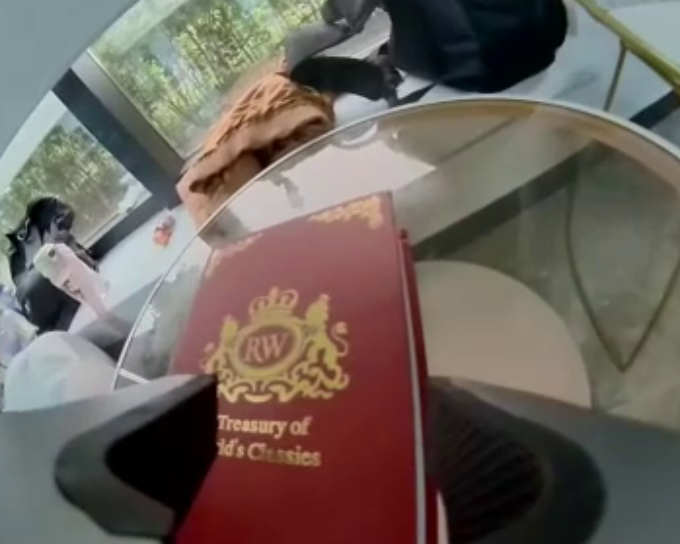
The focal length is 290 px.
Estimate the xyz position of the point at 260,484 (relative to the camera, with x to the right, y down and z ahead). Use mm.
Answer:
(-35, 101, 122)

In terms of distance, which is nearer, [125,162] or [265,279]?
[265,279]

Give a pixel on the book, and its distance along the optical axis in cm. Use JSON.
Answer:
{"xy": [304, 431], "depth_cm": 12.9}

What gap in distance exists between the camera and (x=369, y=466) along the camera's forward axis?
110 millimetres

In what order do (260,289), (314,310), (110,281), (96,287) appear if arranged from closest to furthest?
(314,310) < (260,289) < (96,287) < (110,281)

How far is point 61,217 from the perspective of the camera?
0.630 metres

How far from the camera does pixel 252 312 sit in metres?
0.186

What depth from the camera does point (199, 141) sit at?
0.718 meters

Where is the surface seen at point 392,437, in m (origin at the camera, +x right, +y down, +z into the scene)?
(0.022, 0.067, 0.113)

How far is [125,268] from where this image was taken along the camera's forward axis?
0.617m

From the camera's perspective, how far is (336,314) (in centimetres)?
15.7

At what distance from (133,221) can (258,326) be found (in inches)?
30.33

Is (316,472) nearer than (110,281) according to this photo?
Yes

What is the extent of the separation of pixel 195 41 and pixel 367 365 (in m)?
0.855

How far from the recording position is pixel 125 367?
0.301m

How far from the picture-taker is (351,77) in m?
0.484

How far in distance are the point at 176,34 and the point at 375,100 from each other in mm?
553

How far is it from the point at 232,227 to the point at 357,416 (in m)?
0.337
